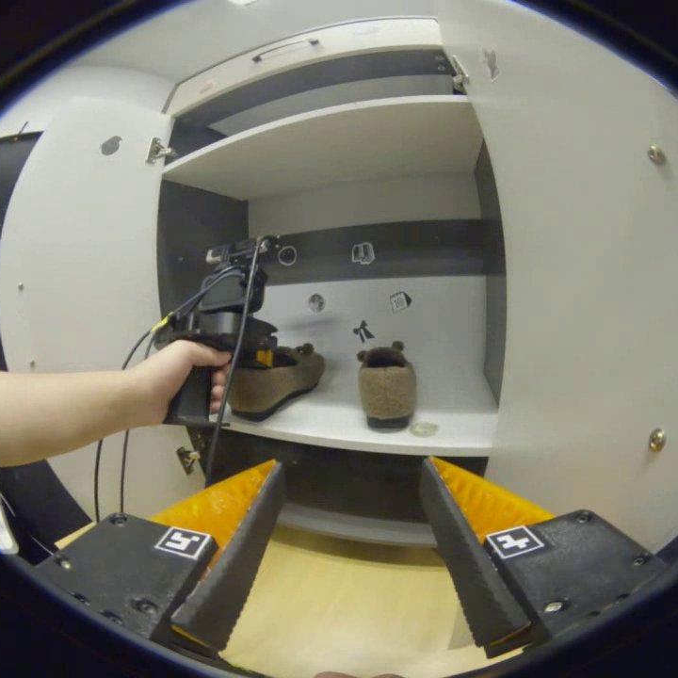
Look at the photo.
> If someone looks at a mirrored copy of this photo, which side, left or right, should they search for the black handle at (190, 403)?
Right.
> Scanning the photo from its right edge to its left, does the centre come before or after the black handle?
Before.
